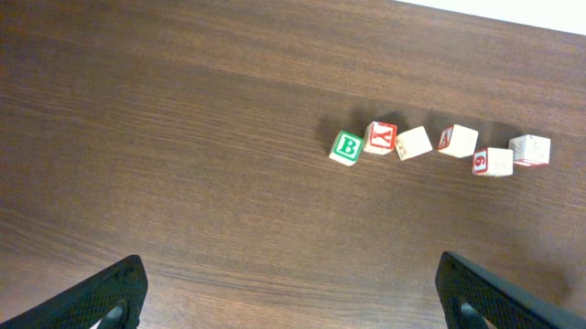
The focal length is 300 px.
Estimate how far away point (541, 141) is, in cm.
35.6
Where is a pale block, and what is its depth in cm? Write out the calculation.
Location: (412, 141)
Opposite edges: (397, 148), (427, 138)
Size in the image = √((427 − 397)² + (148 − 138)²) = 32 px
True size ≈ 3.6 cm
Depth = focal length × true size / size in the image = 300 × 3.6 / 32 = 33.8 cm
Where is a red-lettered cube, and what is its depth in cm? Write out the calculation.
Location: (381, 132)
Opposite edges: (377, 154), (382, 122)
Size in the image = √((382 − 377)² + (154 − 122)²) = 32 px
True size ≈ 3.8 cm
Depth = focal length × true size / size in the image = 300 × 3.8 / 32 = 35.6 cm
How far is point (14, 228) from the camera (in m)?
0.358
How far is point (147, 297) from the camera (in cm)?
35.0
